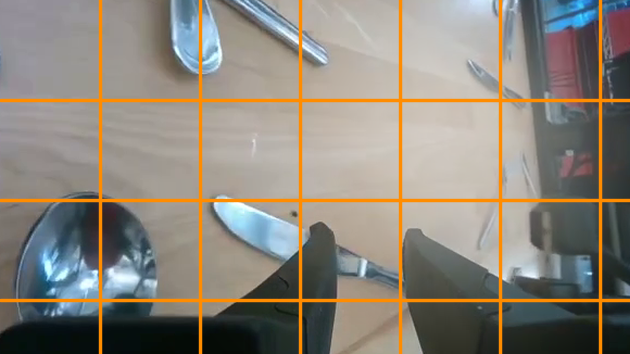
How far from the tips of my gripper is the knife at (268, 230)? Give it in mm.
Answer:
84
